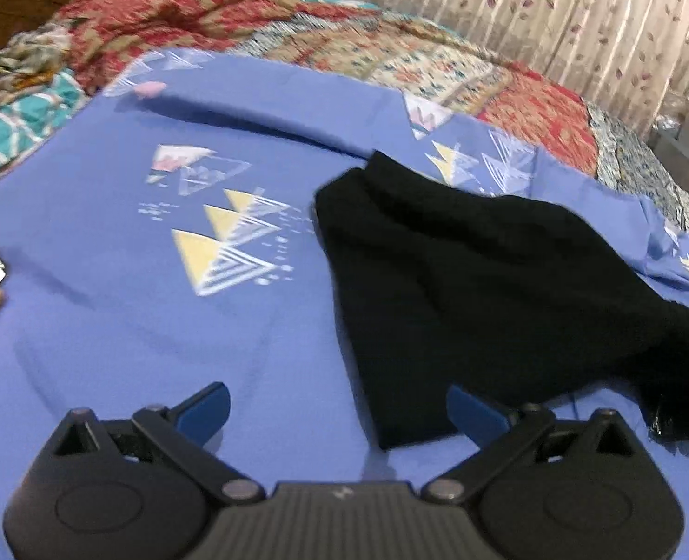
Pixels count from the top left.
### camera to point [296, 286] distance pls
Answer in centimeters.
26.2 centimeters

### Tell me whether point [470, 344] is closer to the camera than point [281, 251]. (yes/no)
Yes

### Depth estimate for point [126, 243], please. Answer in centimeters.
25.1 centimeters

